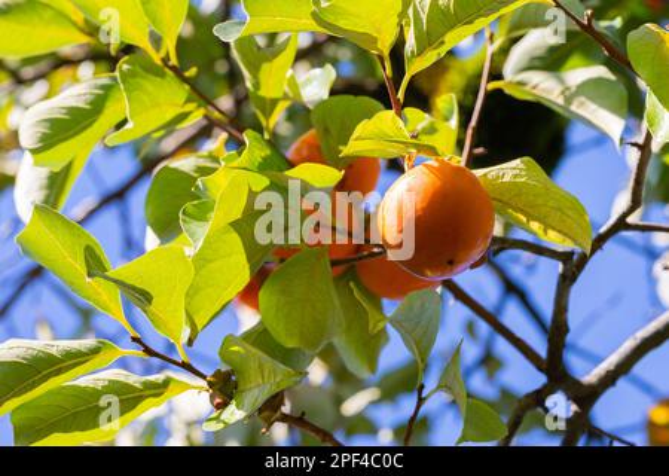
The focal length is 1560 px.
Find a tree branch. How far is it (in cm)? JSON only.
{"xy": [497, 325], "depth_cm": 106.7}
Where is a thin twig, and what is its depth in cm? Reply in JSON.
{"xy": [479, 101], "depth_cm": 97.5}
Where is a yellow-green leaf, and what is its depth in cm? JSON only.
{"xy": [91, 408], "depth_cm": 87.3}
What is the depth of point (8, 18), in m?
1.012
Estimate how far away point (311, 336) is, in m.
0.896
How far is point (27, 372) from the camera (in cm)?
85.2
